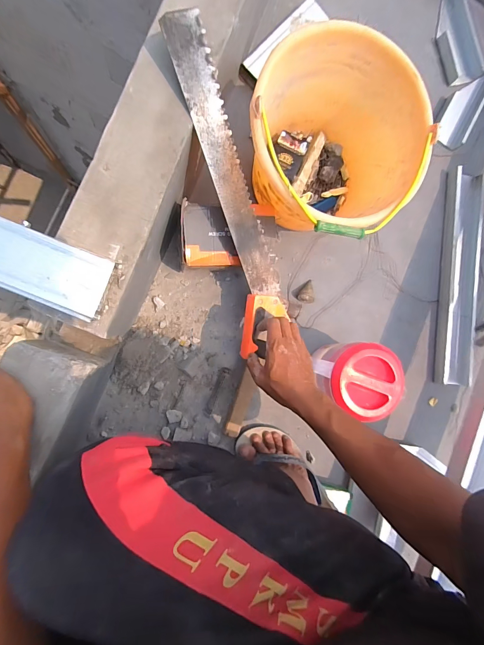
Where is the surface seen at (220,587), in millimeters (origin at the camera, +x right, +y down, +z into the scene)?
(-16, 197, 232)

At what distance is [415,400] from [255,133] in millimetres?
665

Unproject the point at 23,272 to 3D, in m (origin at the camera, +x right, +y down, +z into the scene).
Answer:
(-0.255, -0.058, 0.369)

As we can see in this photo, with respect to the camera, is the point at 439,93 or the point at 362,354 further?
the point at 439,93

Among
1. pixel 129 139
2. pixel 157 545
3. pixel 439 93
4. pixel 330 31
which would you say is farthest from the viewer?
pixel 439 93

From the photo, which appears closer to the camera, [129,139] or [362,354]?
[129,139]

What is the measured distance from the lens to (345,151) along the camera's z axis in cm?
68.3

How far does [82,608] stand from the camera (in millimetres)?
207

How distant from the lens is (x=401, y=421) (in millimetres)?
739

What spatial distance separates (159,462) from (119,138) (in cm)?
41.0

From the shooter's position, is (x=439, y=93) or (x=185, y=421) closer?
(x=185, y=421)

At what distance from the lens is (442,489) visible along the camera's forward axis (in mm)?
319

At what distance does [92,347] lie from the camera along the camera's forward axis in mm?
538

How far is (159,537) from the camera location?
0.743 feet

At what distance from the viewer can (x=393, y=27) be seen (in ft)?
2.612

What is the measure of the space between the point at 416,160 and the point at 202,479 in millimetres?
568

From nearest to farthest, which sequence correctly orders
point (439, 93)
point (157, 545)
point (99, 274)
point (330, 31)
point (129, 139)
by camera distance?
point (157, 545)
point (99, 274)
point (129, 139)
point (330, 31)
point (439, 93)

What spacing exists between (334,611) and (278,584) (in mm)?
74

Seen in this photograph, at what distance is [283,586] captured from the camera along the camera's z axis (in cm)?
26.4

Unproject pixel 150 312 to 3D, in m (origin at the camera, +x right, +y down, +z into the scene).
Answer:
(-0.183, -0.019, 0.636)

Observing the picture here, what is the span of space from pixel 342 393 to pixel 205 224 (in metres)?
0.382

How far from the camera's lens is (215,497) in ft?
0.881

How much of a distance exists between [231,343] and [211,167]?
0.336m
